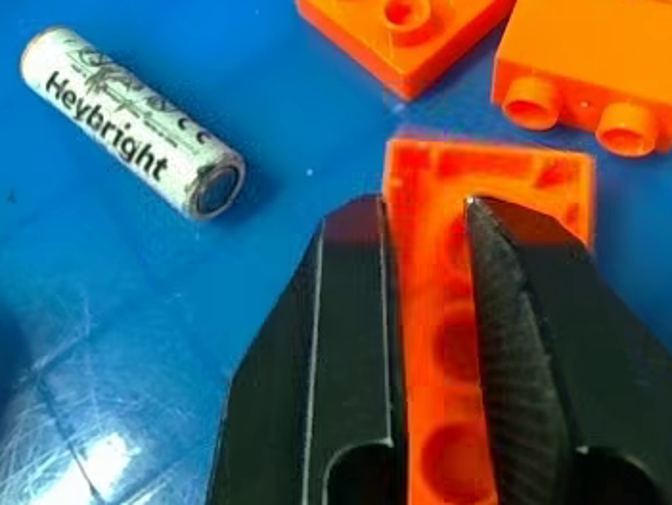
closer: the spot at pixel <422, 140> or the spot at pixel <320, 270>: The spot at pixel <320, 270>
d(the spot at pixel <173, 345>, the batteries near <129, 121>): 1.5 inches
point-to-point distance the spot at pixel <259, 150>–the spot at pixel <422, 140>: 1.2 inches
Distance (the spot at pixel <16, 8>, the spot at pixel <320, 270>): 4.7 inches
the spot at pixel <16, 8> distance to camera: 6.3 inches
the spot at pixel <299, 153>–the spot at pixel <458, 129> distance: 1.1 inches
depth of the batteries near <129, 121>: 5.1 inches
